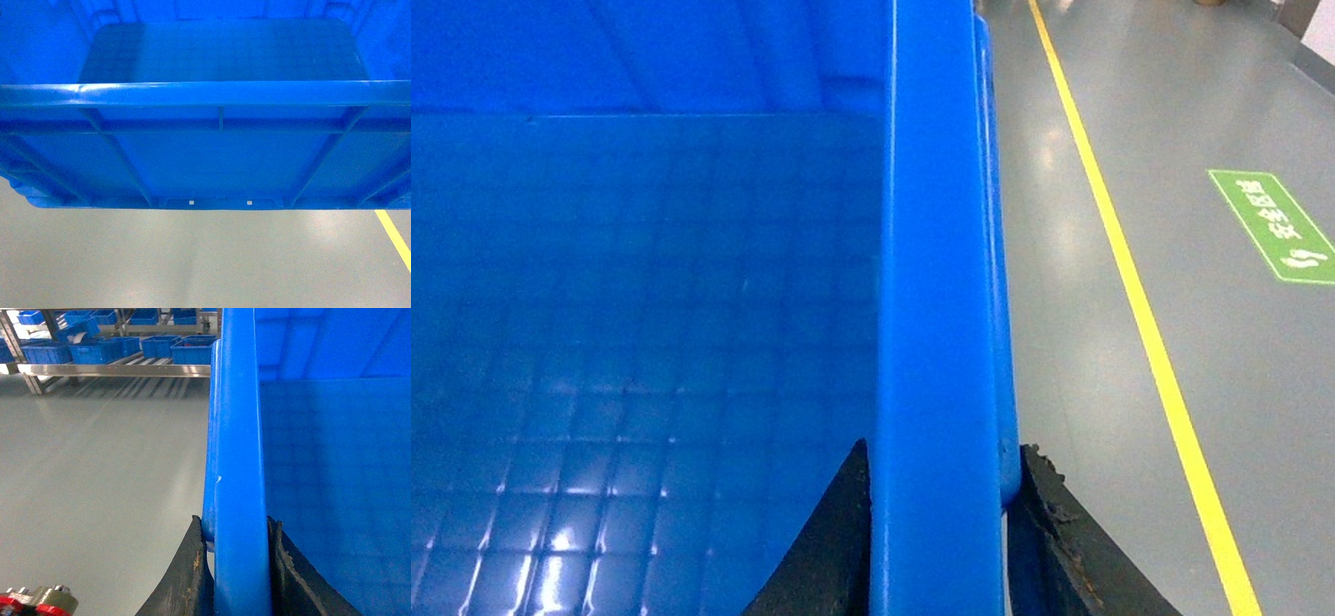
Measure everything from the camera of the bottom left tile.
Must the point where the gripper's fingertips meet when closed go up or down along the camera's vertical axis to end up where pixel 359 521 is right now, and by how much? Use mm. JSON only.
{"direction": "down", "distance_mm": 25}

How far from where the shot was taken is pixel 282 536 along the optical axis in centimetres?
8.0

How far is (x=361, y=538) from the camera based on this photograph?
0.22 meters

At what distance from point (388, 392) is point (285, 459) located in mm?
141

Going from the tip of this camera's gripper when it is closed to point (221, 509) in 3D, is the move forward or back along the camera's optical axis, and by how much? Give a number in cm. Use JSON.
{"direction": "back", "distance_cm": 2.1}

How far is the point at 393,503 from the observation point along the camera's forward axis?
23.5 cm

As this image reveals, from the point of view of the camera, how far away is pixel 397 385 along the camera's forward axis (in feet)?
0.92

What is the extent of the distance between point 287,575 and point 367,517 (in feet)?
0.66

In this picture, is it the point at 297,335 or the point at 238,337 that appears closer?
the point at 238,337

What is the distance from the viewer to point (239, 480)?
83mm

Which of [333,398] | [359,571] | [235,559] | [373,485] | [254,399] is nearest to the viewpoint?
[235,559]

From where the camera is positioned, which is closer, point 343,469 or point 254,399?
point 254,399

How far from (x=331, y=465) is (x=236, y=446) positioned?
0.20 meters

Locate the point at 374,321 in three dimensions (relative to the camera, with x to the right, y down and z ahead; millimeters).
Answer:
(138, -124, 221)

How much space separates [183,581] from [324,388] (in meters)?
0.28

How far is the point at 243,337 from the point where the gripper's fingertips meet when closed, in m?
0.08

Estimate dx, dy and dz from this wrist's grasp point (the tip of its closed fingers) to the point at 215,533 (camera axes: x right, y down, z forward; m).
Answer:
(-0.008, -0.003, -0.023)

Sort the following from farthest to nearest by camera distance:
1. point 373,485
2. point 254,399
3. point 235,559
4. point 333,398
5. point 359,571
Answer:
point 333,398 → point 373,485 → point 359,571 → point 254,399 → point 235,559

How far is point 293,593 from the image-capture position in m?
0.07

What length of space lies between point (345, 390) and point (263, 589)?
27.7 centimetres

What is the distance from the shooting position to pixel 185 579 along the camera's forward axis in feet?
0.22

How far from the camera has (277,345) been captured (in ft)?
0.81

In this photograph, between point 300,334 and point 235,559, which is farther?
point 300,334

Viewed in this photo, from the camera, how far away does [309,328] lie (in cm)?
23.0

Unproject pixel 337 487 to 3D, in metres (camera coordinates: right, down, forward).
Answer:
(0.119, 0.020, 0.245)

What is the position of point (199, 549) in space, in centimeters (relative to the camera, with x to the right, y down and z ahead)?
(-0.4, 2.4, 7.6)
